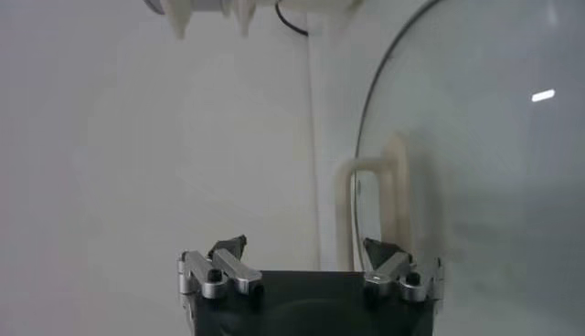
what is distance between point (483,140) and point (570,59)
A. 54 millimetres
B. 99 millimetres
A. 54 millimetres
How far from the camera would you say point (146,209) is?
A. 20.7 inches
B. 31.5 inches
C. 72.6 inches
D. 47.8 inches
A. 20.7 inches
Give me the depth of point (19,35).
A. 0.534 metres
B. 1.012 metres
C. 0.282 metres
A. 0.534 metres
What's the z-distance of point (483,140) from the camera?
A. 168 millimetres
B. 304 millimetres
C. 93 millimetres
A. 168 millimetres
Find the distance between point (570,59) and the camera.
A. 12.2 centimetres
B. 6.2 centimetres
A. 12.2 centimetres
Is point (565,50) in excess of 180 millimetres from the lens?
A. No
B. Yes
A. No
